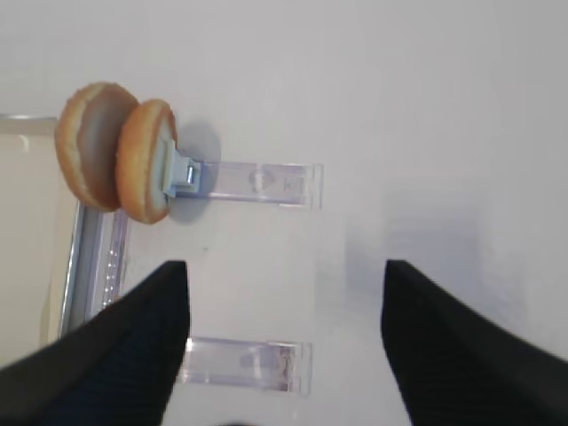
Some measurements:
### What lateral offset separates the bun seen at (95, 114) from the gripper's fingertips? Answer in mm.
About 127 millimetres to the left.

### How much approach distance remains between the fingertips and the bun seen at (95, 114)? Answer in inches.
I'd say 7 inches.

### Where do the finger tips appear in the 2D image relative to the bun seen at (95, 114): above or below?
In the 2D image, the finger tips are below the bun seen at (95, 114).

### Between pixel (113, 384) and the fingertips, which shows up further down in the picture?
In the picture, pixel (113, 384) appears further down.

